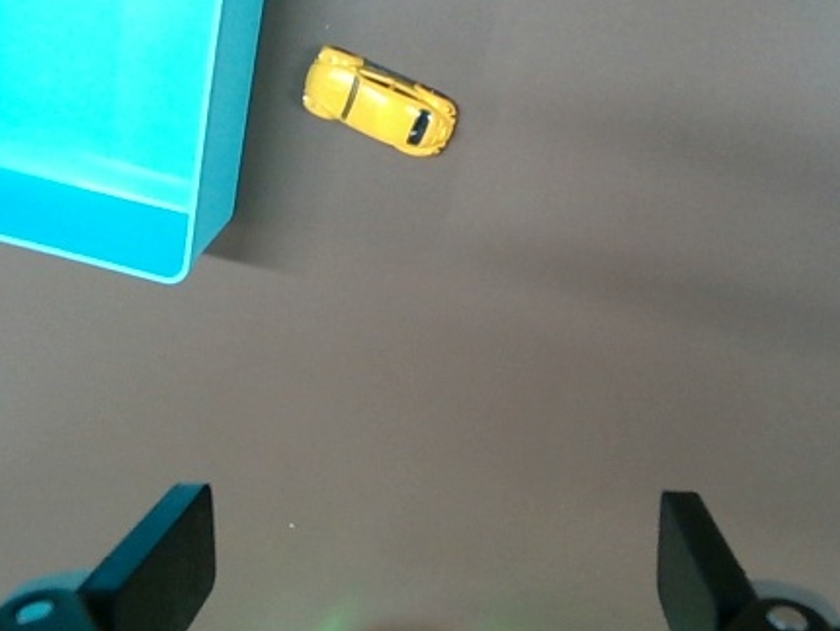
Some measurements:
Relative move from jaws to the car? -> 4.8 cm to the left / 12.1 cm up / 34.8 cm forward
